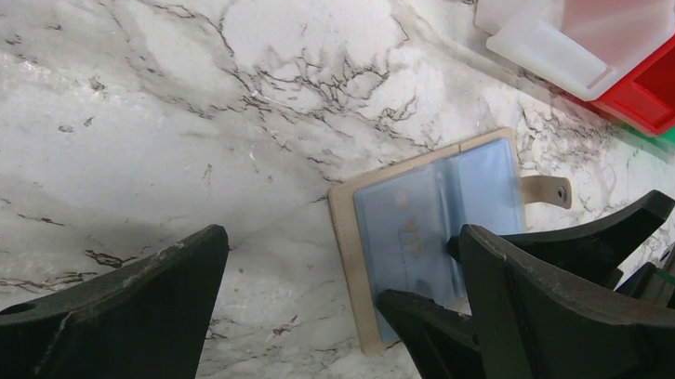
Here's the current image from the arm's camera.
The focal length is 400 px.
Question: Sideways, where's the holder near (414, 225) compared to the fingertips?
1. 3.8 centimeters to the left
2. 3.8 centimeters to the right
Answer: 2. 3.8 centimeters to the right

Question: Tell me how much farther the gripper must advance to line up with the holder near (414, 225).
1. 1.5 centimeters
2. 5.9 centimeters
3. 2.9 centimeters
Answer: 2. 5.9 centimeters

